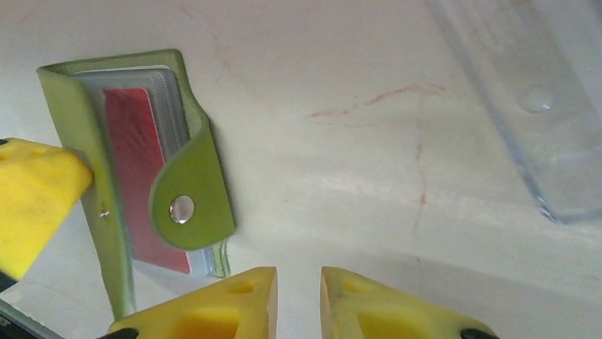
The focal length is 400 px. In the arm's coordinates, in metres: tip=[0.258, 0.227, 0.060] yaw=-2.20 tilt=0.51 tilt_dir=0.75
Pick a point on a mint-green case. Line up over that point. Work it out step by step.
Mint-green case: at (192, 174)
Going straight down, the gripper lands at: (369, 197)
Offset right in the picture ≈ -0.063 m
Offset up in the picture ≈ 0.001 m
Picture right, in the arm's axes = (cos(yaw), sin(yaw)) = (cos(-2.20), sin(-2.20)) = (-0.589, -0.808)
Picture up, in the arm's axes = (-sin(yaw), cos(yaw)) = (0.808, -0.589)
Move = offset right · picture right + offset up · picture up = -0.063 · (-0.589, -0.808) + 0.001 · (0.808, -0.589) = (0.038, 0.050) m
Goal = tip + move = (0.258, 0.227) + (0.038, 0.050) = (0.296, 0.277) m
Length of the move = √(0.038² + 0.050²) = 0.063 m
Lined up to begin with (within 0.02 m)? 0.063 ≥ 0.02, so no
